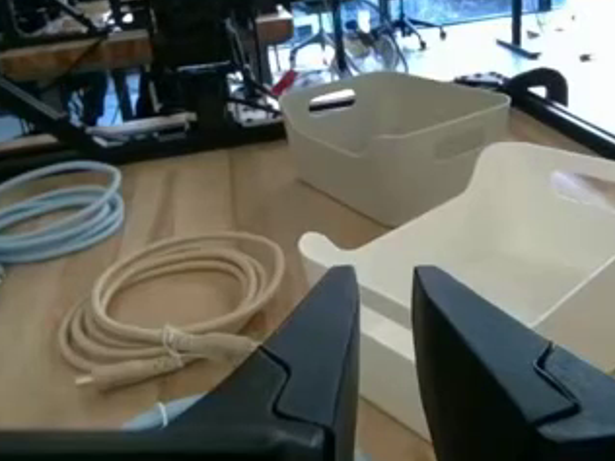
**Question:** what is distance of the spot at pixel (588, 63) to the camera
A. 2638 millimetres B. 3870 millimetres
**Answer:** B

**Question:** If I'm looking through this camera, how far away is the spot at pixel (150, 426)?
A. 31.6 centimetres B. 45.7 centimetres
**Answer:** A

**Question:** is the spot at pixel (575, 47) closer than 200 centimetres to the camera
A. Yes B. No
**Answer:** B

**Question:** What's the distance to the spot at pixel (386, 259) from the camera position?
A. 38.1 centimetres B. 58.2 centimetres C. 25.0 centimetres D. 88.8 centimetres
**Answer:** A

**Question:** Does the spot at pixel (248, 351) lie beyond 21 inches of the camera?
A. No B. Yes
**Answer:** A

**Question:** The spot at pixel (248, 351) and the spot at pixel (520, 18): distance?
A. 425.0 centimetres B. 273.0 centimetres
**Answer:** A

